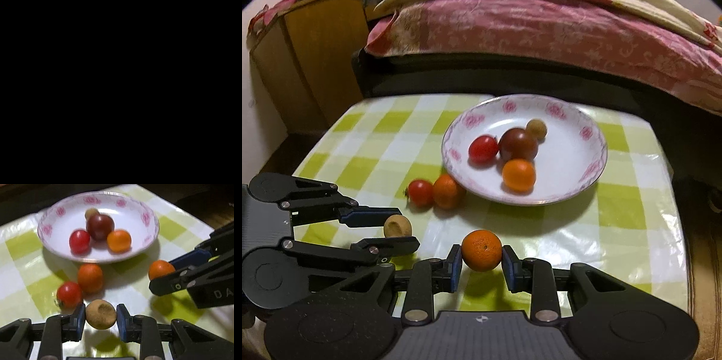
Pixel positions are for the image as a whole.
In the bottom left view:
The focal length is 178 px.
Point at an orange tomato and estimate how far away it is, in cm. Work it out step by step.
Location: (90, 278)
Edge pixels: (77, 279), (103, 279)
Apparent size = 103 - 77 = 26 px
Physical size ≈ 3.0 cm
Distance from the camera = focal length * physical size / apparent size = 178 * 3.0 / 26 = 20.5 cm
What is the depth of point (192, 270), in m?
0.126
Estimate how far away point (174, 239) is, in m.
0.280
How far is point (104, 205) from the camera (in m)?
0.324
